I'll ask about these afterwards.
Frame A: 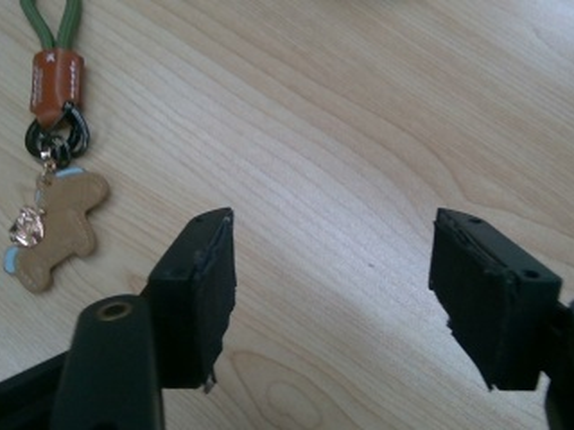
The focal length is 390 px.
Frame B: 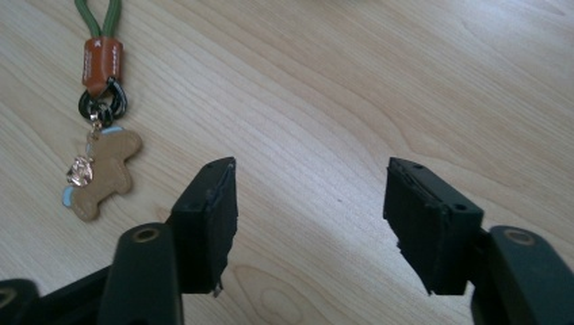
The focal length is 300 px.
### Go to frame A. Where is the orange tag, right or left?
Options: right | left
left

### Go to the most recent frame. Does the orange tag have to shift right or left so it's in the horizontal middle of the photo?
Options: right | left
right

